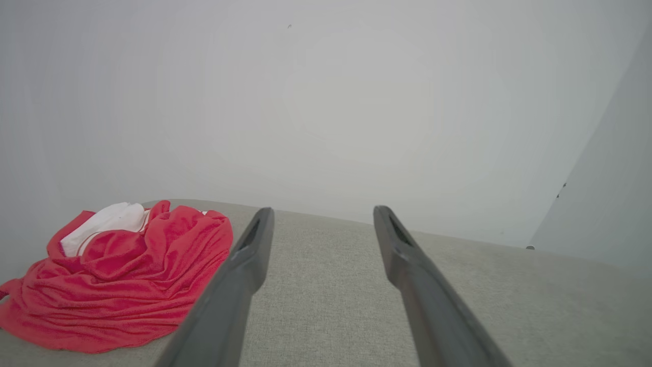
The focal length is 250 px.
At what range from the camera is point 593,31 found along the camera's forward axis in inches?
20.84

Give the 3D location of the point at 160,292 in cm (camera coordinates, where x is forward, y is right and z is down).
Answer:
(23.4, -15.5, 11.2)

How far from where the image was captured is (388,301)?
0.971ft

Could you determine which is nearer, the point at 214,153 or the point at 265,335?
the point at 265,335

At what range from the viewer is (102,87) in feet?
1.687

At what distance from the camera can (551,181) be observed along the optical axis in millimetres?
661

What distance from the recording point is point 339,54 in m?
0.502

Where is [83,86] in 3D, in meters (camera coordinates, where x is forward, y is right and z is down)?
(0.512, -0.512, -0.190)

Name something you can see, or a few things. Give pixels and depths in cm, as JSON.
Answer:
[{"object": "garment", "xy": [127, 285], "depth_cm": 22.6}]

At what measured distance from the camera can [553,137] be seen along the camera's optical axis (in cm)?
61.6

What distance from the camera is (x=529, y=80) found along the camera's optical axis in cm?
55.7

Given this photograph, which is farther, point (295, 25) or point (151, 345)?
point (295, 25)

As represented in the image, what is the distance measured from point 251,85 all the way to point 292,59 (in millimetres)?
99

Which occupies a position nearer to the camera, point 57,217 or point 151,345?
point 151,345

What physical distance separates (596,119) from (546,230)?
36.6 cm

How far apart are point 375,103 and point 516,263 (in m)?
0.392

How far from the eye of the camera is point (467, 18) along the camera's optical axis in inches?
19.68

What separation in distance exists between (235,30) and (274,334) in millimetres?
509
